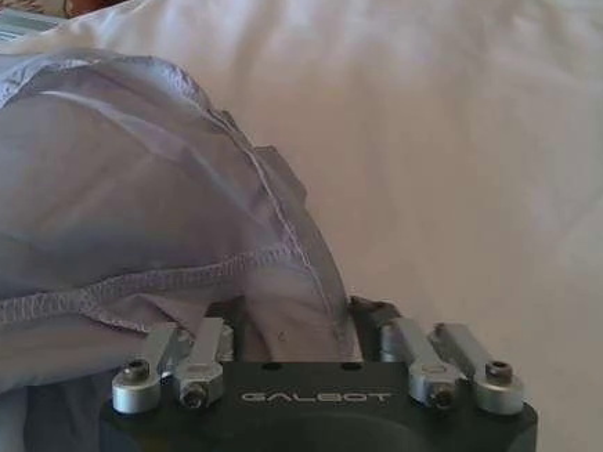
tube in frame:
No.
